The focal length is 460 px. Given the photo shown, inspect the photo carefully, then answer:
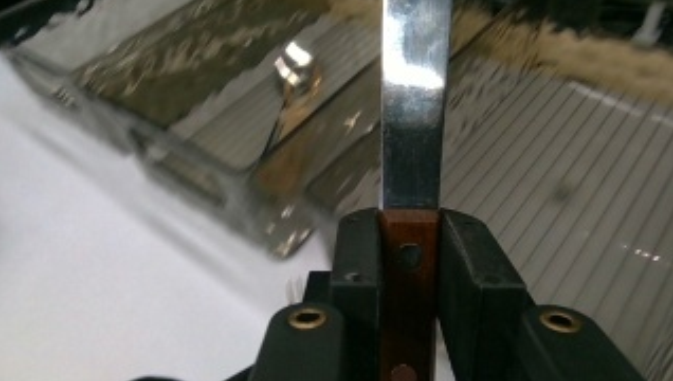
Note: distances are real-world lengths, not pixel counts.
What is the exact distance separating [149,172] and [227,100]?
0.10 meters

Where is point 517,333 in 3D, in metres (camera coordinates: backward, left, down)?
(-0.068, -0.028, 0.022)

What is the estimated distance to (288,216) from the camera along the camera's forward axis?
25.8 cm

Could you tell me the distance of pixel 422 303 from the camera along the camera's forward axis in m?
0.09

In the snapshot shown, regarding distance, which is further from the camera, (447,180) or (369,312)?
(447,180)

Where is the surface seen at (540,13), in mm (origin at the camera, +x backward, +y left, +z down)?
(-324, -145, -126)

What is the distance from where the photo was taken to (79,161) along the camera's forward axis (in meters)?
0.38

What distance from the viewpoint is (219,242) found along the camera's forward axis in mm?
292

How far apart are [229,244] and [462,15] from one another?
22.5cm

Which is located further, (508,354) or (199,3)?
(199,3)

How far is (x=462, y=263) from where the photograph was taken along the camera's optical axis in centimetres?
7.8

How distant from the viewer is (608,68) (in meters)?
0.32

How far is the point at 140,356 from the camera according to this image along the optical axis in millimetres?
248

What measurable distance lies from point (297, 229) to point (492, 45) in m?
0.17

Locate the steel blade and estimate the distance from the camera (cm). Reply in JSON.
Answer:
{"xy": [415, 85], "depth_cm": 8.8}

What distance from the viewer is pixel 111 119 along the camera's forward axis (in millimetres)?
298

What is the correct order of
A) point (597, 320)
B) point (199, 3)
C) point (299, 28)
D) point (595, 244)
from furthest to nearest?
point (299, 28), point (199, 3), point (595, 244), point (597, 320)

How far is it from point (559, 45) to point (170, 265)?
1.027 ft
